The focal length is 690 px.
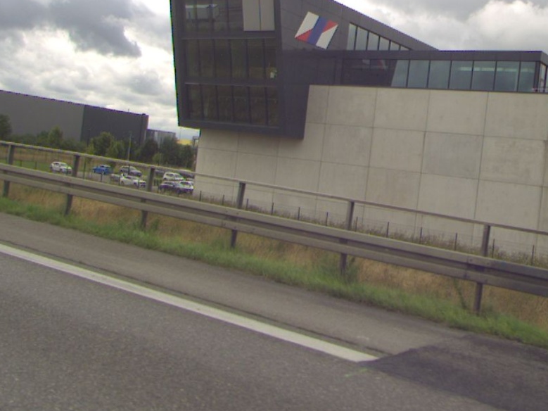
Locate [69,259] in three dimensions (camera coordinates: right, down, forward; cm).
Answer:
(-247, 63, 902)

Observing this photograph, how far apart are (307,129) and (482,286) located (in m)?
69.5

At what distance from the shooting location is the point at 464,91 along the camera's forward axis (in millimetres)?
64757

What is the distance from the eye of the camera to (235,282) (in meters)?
8.77

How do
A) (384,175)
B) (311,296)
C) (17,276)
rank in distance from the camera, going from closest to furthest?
(17,276)
(311,296)
(384,175)

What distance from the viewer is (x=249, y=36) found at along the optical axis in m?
76.1

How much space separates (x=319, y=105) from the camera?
7616 centimetres

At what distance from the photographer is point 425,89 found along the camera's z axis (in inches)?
2656

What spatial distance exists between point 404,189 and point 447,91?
10298 millimetres

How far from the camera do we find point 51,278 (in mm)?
7617

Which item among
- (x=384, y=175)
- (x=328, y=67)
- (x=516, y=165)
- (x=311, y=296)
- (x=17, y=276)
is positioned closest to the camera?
(x=17, y=276)

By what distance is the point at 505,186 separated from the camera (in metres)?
61.8

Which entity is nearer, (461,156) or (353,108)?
(461,156)

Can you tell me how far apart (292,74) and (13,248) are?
221 ft

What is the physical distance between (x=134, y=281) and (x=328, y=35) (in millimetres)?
73311

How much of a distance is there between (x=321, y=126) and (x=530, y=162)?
955 inches

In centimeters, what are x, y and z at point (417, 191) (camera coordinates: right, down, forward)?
(1436, -137, 6792)

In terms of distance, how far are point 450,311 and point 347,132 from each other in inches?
2615

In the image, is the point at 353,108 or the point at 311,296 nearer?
the point at 311,296

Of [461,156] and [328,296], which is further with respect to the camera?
[461,156]

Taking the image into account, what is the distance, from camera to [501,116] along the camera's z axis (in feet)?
204

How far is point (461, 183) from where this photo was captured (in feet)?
212

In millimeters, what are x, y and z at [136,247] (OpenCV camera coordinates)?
(-2005, 597, 10834)
